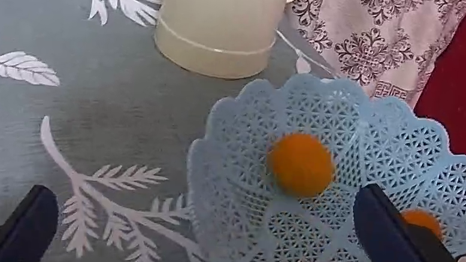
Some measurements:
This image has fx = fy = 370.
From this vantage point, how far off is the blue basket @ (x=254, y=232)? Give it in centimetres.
21.1 centimetres.
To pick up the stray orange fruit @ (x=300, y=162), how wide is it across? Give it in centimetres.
4.0 centimetres.
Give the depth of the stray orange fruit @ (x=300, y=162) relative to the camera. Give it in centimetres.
22.9 centimetres.
